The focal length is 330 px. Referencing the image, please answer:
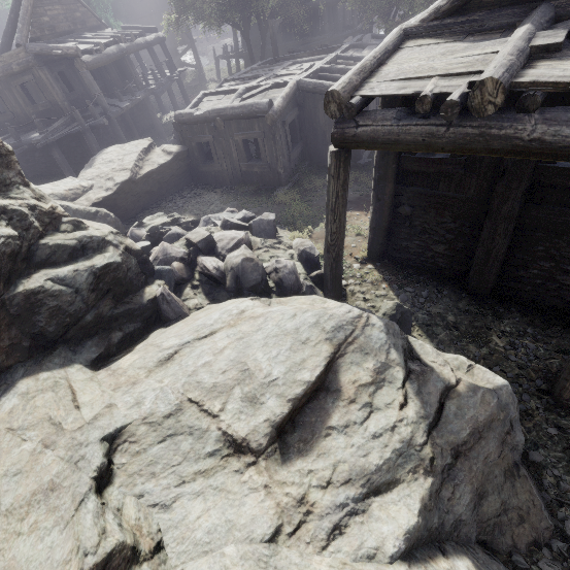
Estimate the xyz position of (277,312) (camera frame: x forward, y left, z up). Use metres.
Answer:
(5.81, 0.15, -0.51)

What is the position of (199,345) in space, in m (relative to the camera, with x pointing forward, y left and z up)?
(5.58, 1.49, -1.06)

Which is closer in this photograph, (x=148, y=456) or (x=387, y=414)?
(x=148, y=456)

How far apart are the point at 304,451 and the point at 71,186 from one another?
479 inches

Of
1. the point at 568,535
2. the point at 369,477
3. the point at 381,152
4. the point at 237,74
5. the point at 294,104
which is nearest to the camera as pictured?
the point at 369,477

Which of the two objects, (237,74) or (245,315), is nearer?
(245,315)

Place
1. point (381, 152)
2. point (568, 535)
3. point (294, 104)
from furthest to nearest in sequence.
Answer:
point (294, 104), point (381, 152), point (568, 535)

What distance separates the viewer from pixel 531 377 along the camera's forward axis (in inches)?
243

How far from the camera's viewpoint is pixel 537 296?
7273mm

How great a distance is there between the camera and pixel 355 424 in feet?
14.6

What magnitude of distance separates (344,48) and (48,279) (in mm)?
17312

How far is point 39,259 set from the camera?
5853mm

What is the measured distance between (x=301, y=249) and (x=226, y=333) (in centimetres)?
391

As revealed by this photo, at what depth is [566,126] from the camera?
4.02 meters

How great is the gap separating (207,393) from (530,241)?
267 inches

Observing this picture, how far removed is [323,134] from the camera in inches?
550

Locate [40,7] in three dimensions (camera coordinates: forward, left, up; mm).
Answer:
(16473, 12174, 13706)

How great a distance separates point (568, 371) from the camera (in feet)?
17.7

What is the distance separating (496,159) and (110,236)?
773 cm

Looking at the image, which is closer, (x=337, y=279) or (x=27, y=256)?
(x=27, y=256)

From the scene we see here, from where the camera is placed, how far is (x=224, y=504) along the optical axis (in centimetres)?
371

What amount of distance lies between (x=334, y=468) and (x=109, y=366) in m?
4.09

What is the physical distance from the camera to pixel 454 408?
473 centimetres
